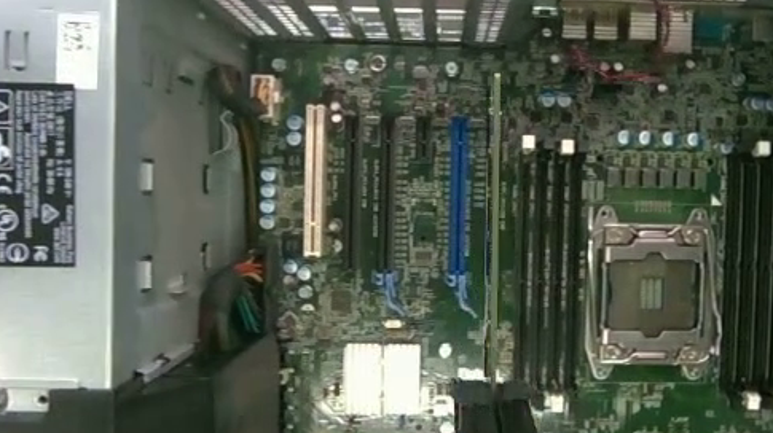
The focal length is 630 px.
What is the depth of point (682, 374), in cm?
37.5
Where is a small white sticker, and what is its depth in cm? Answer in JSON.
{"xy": [77, 48], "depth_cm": 21.7}
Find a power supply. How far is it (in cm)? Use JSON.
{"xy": [53, 312], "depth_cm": 21.9}
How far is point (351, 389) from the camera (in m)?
0.362
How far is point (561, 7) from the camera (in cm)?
34.4
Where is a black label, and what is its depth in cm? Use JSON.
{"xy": [13, 175], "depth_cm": 21.7}
